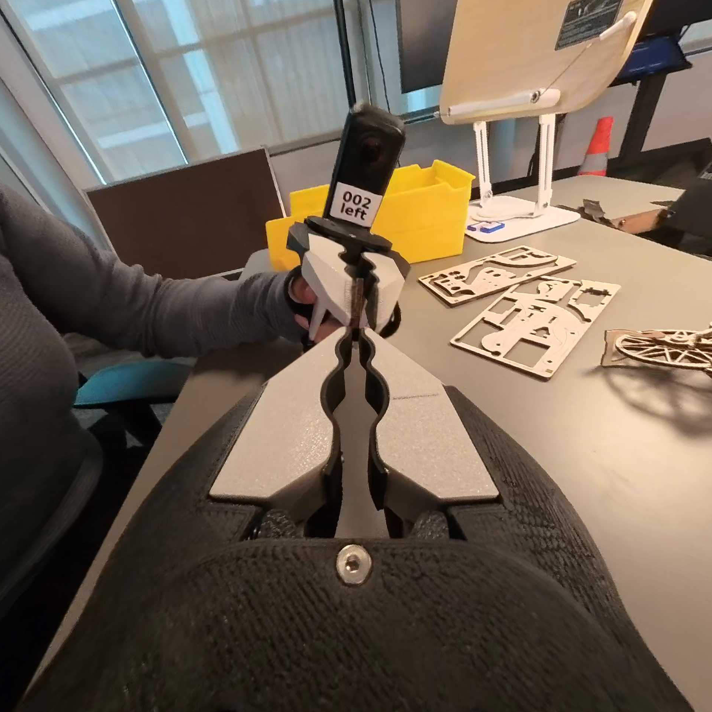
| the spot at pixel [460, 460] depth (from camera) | 7 cm |
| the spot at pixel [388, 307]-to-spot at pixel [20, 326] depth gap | 8 cm |
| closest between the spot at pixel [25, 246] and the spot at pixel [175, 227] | the spot at pixel [25, 246] |
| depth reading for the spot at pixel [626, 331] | 22 cm |
